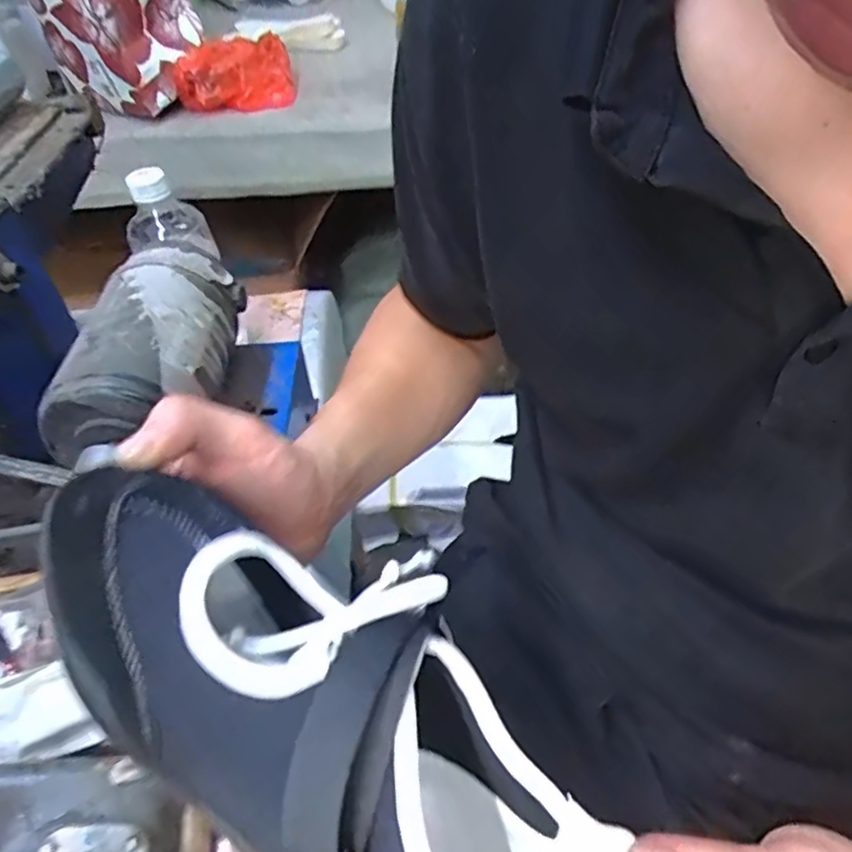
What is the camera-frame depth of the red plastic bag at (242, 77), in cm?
101.7
